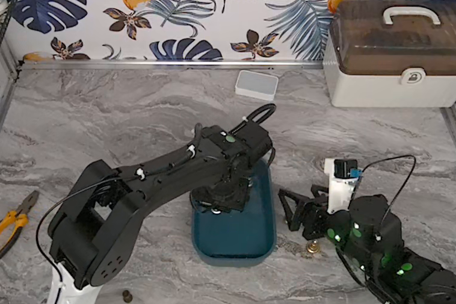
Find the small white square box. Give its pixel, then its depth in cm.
(258, 85), 117.4 cm
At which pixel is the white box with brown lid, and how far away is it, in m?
(380, 53), 1.046 m
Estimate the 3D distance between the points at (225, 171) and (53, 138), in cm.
58.1
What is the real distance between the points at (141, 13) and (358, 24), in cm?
53.5
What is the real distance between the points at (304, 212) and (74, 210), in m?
0.39
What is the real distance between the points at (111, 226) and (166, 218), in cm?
45.2
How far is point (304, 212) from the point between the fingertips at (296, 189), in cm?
9.6
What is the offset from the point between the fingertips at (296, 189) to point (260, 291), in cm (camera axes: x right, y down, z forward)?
-6.6, 19.8, 1.7
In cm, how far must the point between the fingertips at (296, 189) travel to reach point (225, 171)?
22.9
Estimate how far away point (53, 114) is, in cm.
114.0
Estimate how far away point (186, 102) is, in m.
1.16
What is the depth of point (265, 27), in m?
1.19
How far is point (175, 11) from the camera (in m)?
1.15
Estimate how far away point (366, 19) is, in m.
1.02
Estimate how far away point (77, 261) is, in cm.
52.6
